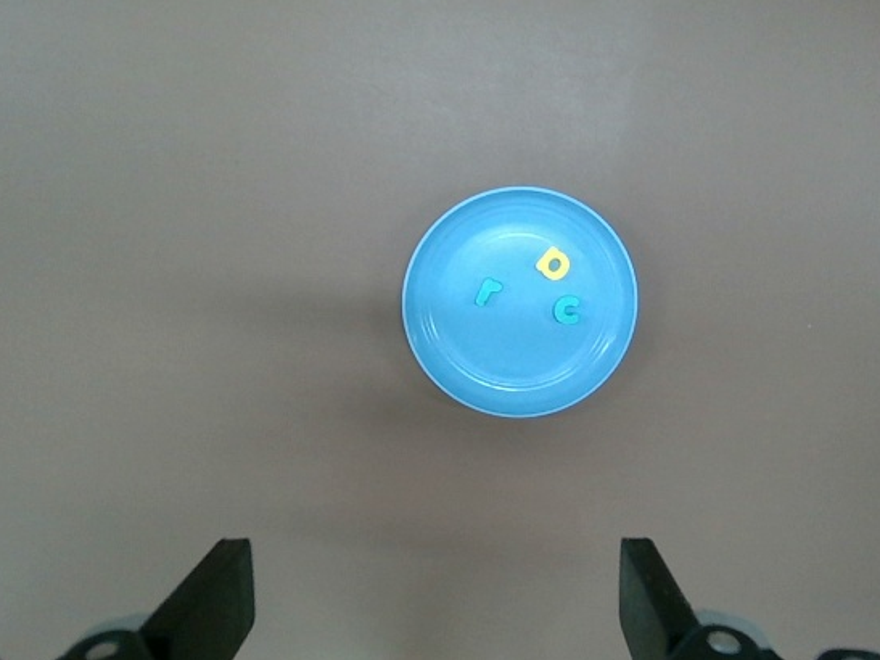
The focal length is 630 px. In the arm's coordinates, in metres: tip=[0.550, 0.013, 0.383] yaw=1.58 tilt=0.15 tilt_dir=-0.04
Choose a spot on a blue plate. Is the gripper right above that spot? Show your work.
Blue plate: pixel (522, 285)
Where the gripper would land: (468, 284)
Offset right in the picture ≈ 0.046 m
Offset up in the picture ≈ -0.002 m
Picture right, in the arm's axes = (cos(yaw), sin(yaw)) = (cos(1.58), sin(1.58)) = (-0.009, 1.000)
Picture up, in the arm's axes = (-sin(yaw), cos(yaw)) = (-1.000, -0.009)
Move = offset right * picture right + offset up * picture up = 0.046 * (-0.009, 1.000) + (-0.002) * (-1.000, -0.009) = (0.002, 0.046) m
New position = tip + move = (0.550, 0.013) + (0.002, 0.046) = (0.552, 0.059) m
Distance to move = sqrt(0.002^2 + 0.046^2) = 0.046 m
Lined up (within 0.02 m)? 0.046 >= 0.02, so no
